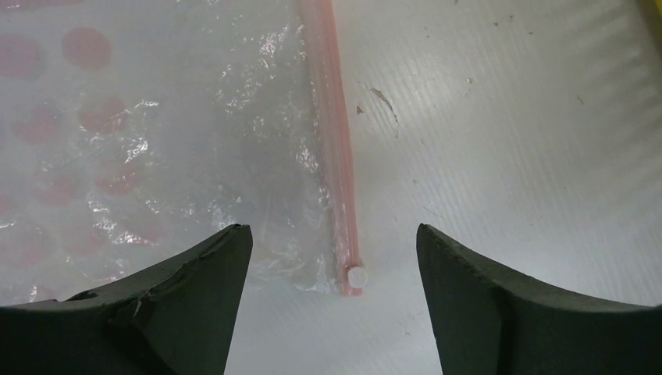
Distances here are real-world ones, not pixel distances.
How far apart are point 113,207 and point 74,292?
7.8 cm

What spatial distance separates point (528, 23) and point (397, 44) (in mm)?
81

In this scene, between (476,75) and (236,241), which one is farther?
(476,75)

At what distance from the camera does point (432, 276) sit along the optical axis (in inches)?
4.85

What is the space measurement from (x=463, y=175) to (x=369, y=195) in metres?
0.064

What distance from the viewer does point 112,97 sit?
0.712ft

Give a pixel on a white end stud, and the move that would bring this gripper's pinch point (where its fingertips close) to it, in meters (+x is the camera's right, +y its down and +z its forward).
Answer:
(357, 275), offset (0.017, 0.042, 0.094)

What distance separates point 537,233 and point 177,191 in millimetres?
253

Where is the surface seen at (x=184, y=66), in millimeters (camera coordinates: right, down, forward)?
(-95, -78, 212)

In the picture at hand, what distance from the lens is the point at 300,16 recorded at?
20.5cm

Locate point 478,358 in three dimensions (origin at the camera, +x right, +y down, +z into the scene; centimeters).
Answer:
(3.6, 4.2, 8.5)

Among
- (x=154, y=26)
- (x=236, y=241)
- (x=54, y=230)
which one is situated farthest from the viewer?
(x=54, y=230)

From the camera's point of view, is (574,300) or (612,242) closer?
(574,300)

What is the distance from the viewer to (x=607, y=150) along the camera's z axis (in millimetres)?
224

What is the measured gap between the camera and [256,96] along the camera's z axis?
21.6 cm

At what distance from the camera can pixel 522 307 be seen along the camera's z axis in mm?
65

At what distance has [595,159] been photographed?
0.225m

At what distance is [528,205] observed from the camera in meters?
0.233
